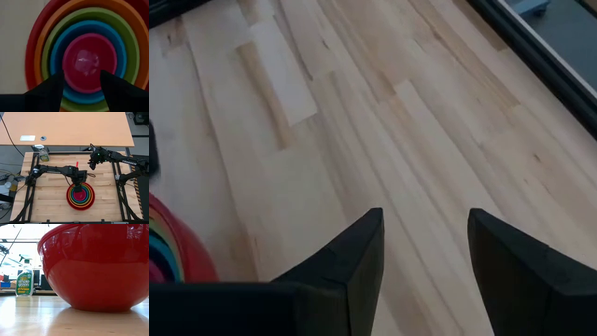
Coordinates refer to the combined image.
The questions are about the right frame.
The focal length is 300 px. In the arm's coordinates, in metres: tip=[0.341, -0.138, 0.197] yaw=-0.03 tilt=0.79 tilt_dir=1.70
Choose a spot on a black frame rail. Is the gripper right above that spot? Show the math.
Black frame rail: at (579, 103)
Going straight down, the gripper lands at: (436, 273)
Offset right in the picture ≈ 0.167 m
Offset up in the picture ≈ 0.176 m
Picture right, in the arm's axes = (cos(yaw), sin(yaw)) = (cos(-0.03), sin(-0.03)) = (1.000, -0.030)
Picture up, in the arm's axes = (-sin(yaw), cos(yaw)) = (0.030, 1.000)
Move = offset right × picture right + offset up × picture up = 0.167 × (1.000, -0.030) + 0.176 × (0.030, 1.000) = (0.172, 0.171) m
Target = tip + move = (0.341, -0.138) + (0.172, 0.171) = (0.513, 0.033) m
Distance to move = √(0.172² + 0.171²) = 0.243 m
Lined up (within 0.02 m)? 0.243 ≥ 0.02, so no
